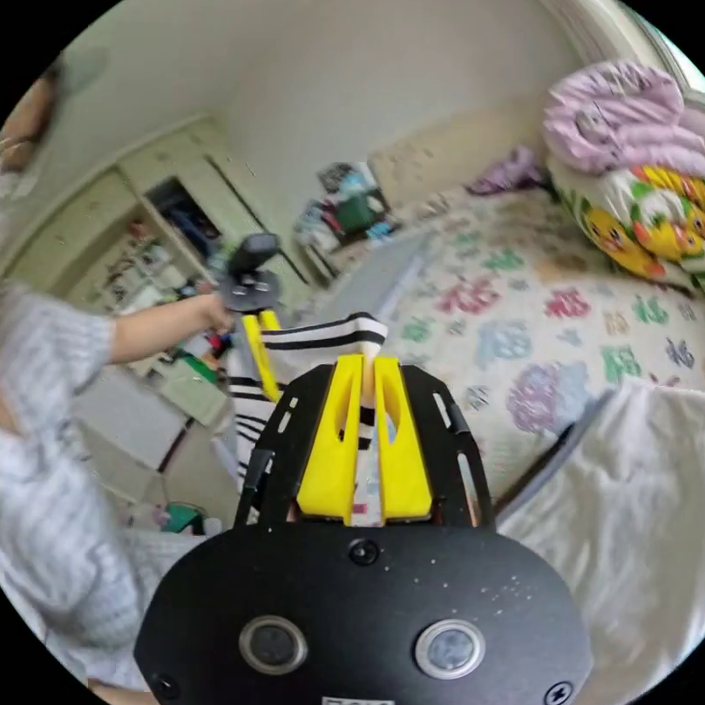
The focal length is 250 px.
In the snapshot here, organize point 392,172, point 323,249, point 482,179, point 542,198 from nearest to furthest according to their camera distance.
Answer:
1. point 542,198
2. point 482,179
3. point 392,172
4. point 323,249

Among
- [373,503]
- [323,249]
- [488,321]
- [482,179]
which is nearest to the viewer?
[373,503]

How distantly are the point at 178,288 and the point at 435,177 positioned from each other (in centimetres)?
324.7

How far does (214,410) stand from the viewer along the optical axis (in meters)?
2.774

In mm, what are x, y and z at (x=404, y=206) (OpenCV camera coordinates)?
(437, -1288, 1954)

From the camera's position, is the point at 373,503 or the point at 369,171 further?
the point at 369,171

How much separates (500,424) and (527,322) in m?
0.336

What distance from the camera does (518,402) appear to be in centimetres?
47.9

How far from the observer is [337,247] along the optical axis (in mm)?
2570

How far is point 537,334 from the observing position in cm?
56.5

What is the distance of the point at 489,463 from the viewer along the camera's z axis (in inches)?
16.89

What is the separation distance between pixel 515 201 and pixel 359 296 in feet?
3.953

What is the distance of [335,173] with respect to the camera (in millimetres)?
2459

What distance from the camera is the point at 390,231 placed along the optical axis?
196.9cm

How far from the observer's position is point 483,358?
0.619m

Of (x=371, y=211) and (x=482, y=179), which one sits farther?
(x=371, y=211)

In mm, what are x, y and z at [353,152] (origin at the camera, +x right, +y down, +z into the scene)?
(-29, -2117, 2165)

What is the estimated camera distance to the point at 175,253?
2625 mm

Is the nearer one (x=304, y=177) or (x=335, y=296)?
(x=335, y=296)

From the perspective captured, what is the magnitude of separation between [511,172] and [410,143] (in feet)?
3.300

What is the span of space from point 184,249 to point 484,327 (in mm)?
3118

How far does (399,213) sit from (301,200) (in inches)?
66.95

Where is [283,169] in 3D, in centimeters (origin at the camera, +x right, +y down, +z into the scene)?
(-91.7, -235.0, 268.0)
